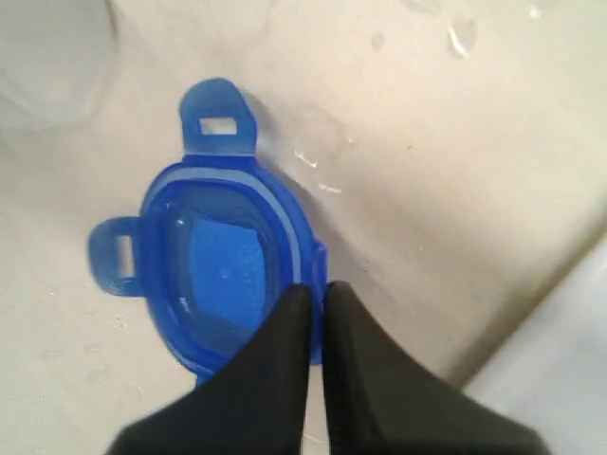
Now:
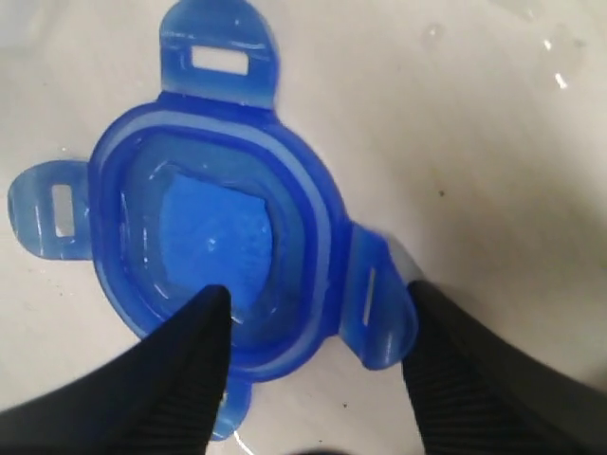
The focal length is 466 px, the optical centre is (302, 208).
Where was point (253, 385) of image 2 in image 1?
hidden
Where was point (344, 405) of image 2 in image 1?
hidden
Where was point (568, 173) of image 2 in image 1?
[491, 107]
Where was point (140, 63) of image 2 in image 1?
[172, 112]
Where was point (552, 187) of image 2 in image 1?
[484, 119]
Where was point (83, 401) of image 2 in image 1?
on the gripper
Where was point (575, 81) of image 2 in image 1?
[476, 46]
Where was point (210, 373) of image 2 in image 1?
on the gripper
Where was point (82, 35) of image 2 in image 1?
[125, 104]
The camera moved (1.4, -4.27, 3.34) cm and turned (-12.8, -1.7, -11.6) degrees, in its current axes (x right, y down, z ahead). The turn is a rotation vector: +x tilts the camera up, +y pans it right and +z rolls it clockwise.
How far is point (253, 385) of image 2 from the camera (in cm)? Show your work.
In image 1: hidden, so can't triangulate
Estimated depth ~ 15.3 cm
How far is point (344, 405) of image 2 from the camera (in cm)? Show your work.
In image 1: hidden, so can't triangulate
Estimated depth ~ 14.2 cm
